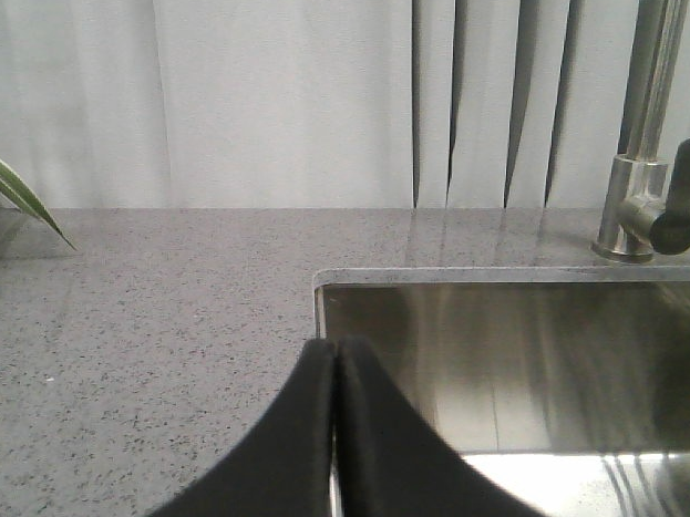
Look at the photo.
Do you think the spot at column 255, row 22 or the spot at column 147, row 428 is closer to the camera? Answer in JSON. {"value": "spot at column 147, row 428"}
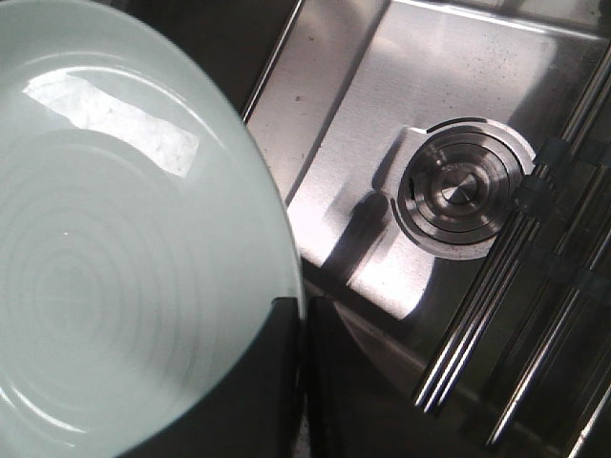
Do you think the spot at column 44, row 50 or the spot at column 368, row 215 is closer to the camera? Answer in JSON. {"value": "spot at column 44, row 50"}
